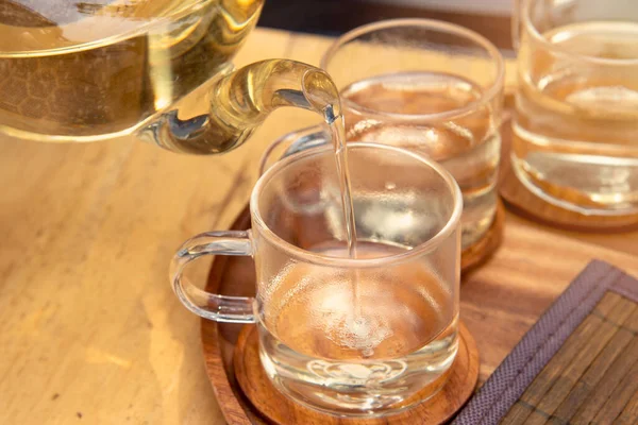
Need depth of the wooden coaster at (485, 242) from the camera.
A. 36.5 inches
B. 22.3 inches
B
Say the depth of the glass rim at (356, 261).
A. 38.0 inches
B. 8.2 inches
C. 17.7 inches
D. 81.5 inches
C
what depth is the teapot spout at
A. 19.5 inches
B. 9.4 inches
A
How far are the glass cup with tea at (338, 292) and the teacup handle at (202, 296) from each other?
A. 4.0 inches
B. 2.1 inches
B
How far does the teacup handle at (202, 296) lie from the point of view of this shot?
A. 19.8 inches
B. 82.0 inches
C. 40.3 inches
D. 9.7 inches
A
Between the wooden coaster at (485, 242) and the teapot spout at (245, 106), what's the distance?
A. 2.2 inches
B. 4.8 inches
C. 1.0 inches
B
Is the glass cup with tea at (338, 292) less than 46 inches out from the lens?
A. Yes
B. No
A
